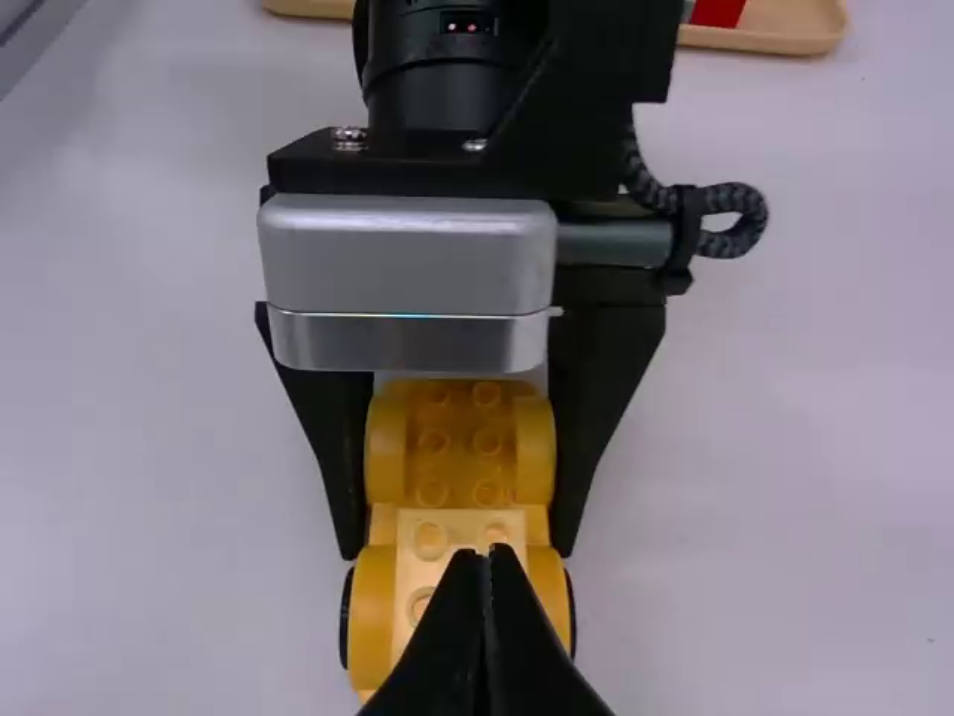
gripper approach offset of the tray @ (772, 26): 358 millimetres
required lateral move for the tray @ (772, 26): right
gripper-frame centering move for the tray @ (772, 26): 185 millimetres right; 106 millimetres up
